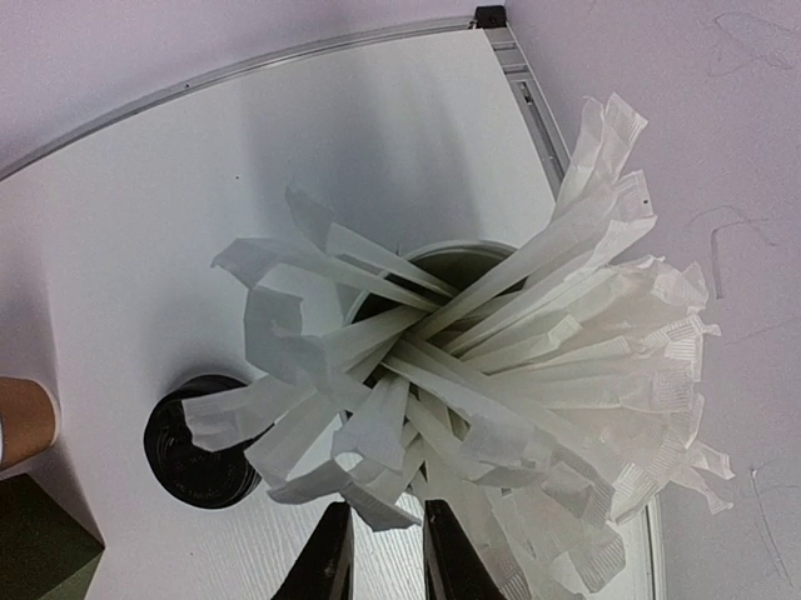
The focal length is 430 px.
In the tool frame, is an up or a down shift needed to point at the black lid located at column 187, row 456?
down

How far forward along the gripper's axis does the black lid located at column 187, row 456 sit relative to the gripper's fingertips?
124 mm

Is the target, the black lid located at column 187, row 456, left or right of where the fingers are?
left

